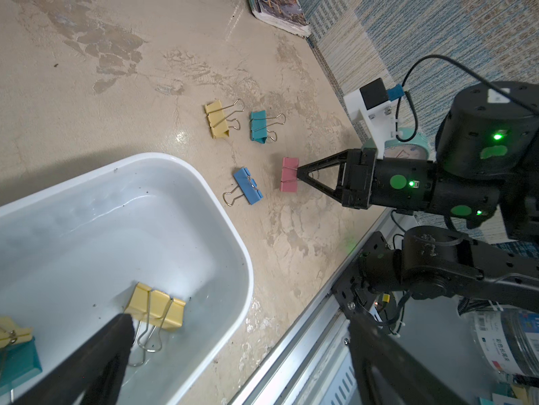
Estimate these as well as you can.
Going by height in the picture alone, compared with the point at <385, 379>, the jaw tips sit higher.
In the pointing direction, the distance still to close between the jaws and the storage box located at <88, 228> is 114 millimetres.
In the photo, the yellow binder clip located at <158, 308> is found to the left of the gripper.
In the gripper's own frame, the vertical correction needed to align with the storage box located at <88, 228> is 32 millimetres down.
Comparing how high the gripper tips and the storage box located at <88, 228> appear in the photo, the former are lower.
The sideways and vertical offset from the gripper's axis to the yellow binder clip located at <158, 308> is 78 millimetres left and 93 millimetres down.
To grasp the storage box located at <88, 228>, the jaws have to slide left.
